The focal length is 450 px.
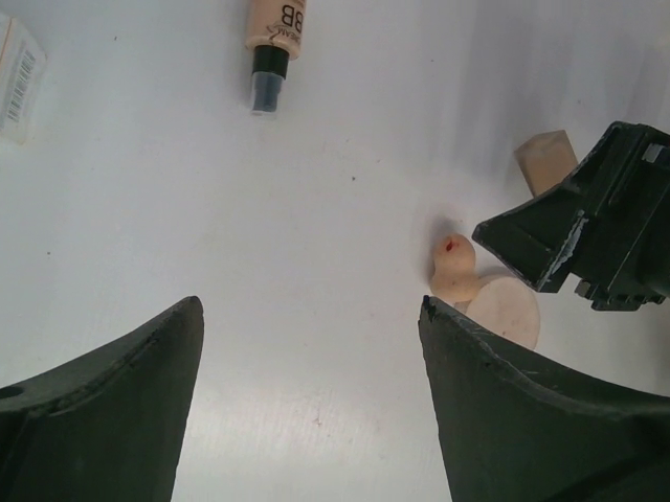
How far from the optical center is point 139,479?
9.2 centimetres

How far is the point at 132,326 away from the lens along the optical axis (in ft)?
0.96

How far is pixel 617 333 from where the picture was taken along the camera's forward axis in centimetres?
47.3

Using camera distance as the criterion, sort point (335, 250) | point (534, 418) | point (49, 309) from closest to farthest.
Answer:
point (534, 418) → point (49, 309) → point (335, 250)

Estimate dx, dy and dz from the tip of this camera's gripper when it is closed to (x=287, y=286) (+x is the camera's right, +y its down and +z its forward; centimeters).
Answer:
(-2.8, 0.8, 18.4)

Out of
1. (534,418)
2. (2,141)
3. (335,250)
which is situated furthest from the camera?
(335,250)

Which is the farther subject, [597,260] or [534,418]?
[597,260]

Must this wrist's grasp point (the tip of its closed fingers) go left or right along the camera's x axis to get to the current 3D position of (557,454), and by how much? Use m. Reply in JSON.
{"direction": "right", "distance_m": 0.040}

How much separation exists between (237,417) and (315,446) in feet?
0.23

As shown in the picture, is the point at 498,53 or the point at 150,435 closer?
the point at 150,435

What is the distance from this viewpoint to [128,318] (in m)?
0.29

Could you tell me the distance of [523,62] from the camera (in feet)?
1.31

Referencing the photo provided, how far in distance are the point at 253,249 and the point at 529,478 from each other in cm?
26.5

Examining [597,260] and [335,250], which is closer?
[597,260]

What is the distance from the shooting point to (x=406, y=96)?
1.174ft

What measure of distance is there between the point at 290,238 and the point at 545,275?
170 mm

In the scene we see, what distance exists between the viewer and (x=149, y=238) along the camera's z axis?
0.962ft

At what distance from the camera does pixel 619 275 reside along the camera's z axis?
0.802 feet

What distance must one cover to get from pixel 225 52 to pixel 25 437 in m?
0.29

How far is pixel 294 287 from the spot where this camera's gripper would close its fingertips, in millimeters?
188

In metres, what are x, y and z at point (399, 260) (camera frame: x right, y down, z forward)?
(0.051, 0.008, 0.368)

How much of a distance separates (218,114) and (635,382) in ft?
1.65

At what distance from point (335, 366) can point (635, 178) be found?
0.23 m

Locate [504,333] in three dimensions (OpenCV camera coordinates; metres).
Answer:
(0.149, 0.073, 0.403)

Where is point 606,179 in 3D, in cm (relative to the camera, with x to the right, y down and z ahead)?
(14.0, -3.7, 23.7)

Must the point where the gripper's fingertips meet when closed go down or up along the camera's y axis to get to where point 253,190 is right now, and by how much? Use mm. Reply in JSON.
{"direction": "up", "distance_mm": 61}

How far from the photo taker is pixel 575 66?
42.2cm
